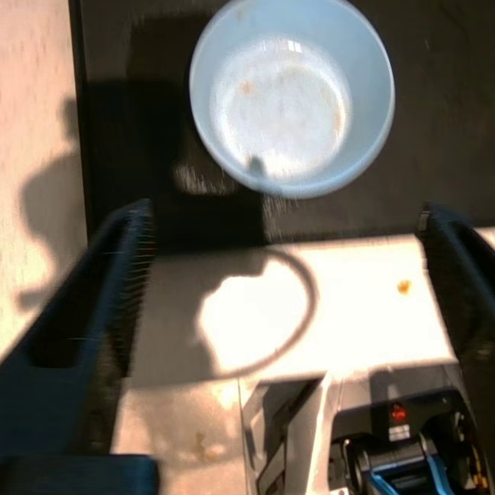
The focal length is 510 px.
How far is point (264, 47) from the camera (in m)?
0.33
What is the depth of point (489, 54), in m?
0.36
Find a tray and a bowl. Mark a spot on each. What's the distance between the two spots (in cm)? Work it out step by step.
Tray: pixel (484, 23), depth ~ 36.1 cm
Bowl: pixel (290, 67), depth ~ 33.7 cm
Gap in the image plane ~ 14.8 cm
Depth gap = 36.1 - 33.7 = 2.4 cm
Distance = sqrt(gap in the image plane**2 + depth gap**2) = sqrt(14.8**2 + 2.4**2) = 15.0 cm
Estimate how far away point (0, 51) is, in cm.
32.4
